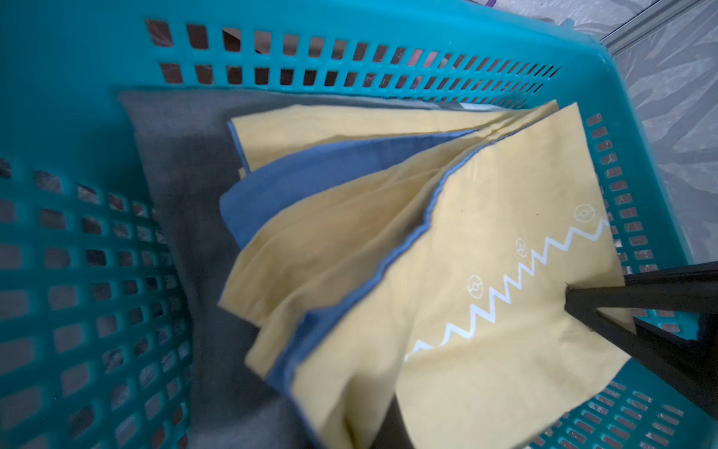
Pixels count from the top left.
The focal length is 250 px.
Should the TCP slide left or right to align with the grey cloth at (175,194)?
left
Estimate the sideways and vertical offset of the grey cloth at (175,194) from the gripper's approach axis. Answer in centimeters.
left: 7.4; up: 5.2
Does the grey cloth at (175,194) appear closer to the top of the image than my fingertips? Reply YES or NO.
YES.
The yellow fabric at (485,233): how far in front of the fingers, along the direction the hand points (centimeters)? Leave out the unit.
8.0
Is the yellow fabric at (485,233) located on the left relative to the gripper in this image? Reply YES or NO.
NO.
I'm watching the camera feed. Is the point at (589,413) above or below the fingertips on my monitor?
Below.
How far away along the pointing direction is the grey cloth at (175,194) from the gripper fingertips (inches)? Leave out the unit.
1.3
